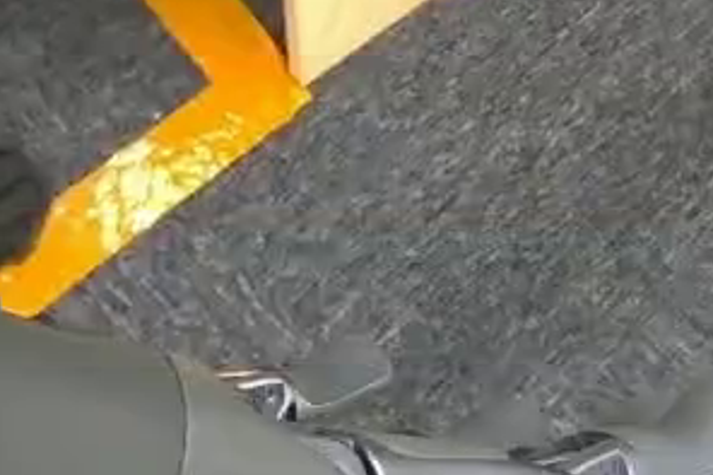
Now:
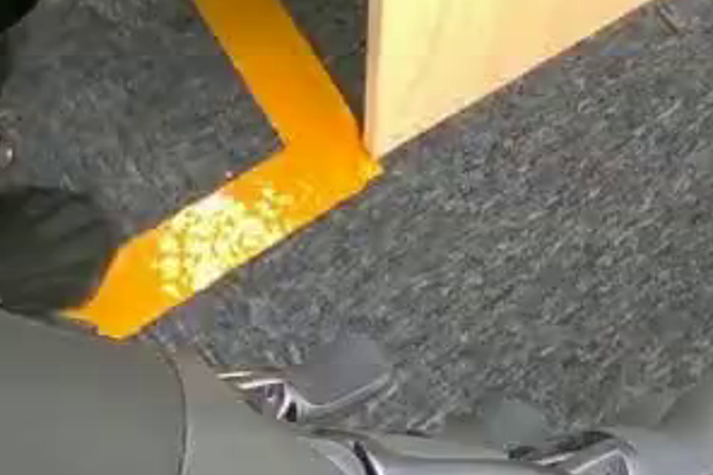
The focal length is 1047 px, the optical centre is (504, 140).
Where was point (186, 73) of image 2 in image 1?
[101, 20]
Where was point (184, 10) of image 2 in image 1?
out of view
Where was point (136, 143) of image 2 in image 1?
[58, 94]
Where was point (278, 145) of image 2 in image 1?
[204, 82]
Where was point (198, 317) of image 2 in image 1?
[142, 259]
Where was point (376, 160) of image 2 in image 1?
[305, 87]
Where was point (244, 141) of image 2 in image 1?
[169, 81]
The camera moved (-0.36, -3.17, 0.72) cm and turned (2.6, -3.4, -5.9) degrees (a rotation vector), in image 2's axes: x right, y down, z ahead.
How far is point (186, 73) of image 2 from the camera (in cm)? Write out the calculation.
In image 1: (101, 20)
Lens distortion: small
With the camera's turn undone = (101, 20) rotated by (-2.6, 3.4, 5.9) degrees = (184, 33)
Disparity in y = 33 - 73 = -40 px
Pixels from centre = 33 - 140 = -107 px
Depth = (focal length × move down - pixels from centre × move ahead) / disparity = (1047 × (-3.17) - (-107) × 0.72) / (-40) = (-3318.99 - (-77.04)) / (-40) = -3241.95 / (-40) = 81.0 cm
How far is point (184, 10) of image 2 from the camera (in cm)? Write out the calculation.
In image 1: out of view, so can't triangulate
Depth by eye ≈ 81.9 cm
